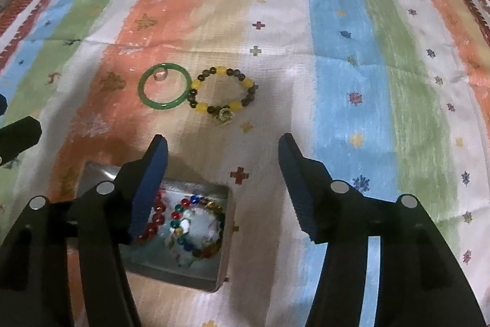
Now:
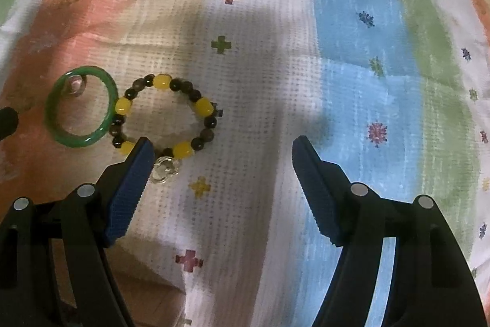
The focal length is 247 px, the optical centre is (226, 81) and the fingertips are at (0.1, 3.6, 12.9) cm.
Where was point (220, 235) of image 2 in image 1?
[260, 155]
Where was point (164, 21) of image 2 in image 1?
[219, 39]
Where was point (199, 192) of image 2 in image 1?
[245, 130]
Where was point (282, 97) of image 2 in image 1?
[292, 76]
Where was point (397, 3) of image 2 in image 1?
[369, 23]
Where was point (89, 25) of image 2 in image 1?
[165, 40]
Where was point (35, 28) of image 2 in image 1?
[120, 40]
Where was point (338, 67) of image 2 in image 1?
[326, 60]
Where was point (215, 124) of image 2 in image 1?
[254, 92]
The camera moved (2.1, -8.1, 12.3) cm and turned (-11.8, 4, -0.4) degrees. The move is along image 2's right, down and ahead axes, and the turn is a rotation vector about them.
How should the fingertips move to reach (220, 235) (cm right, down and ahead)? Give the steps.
Same point in image 1: (260, 155)
Lens distortion: too large to triangulate
Estimated depth ≈ 14.6 cm
Right of the camera ≈ -0.4 cm
Down from the camera ≈ 10.5 cm
From the fingertips = (right, down, depth) - fingertips = (-0.4, 10.5, 14.6) - (0.1, 3.6, 12.9) = (-0.5, 6.9, 1.7) cm
Between the fingers? no
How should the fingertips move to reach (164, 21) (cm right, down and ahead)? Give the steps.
Same point in image 1: (219, 39)
Lens distortion: small
Without the rotation = (219, 39) rotated by (11.8, -4, 0.4) degrees = (201, -17)
Disparity in y = -17 - 21 = -38 px
Pixels from centre = -17 - 81 = -98 px
Depth = (focal length · move down - pixels from centre · move ahead) / disparity = (247 · (-8.1) - (-98) · 12.3) / (-38) = (-2000.7 - (-1205.4)) / (-38) = -795.3 / (-38) = 20.9 cm
Right of the camera ≈ -5.5 cm
Down from the camera ≈ -5.3 cm
From the fingertips = (right, down, depth) - fingertips = (-5.5, -5.3, 20.9) - (0.1, 3.6, 12.9) = (-5.6, -8.9, 8.0) cm
Between the fingers? no
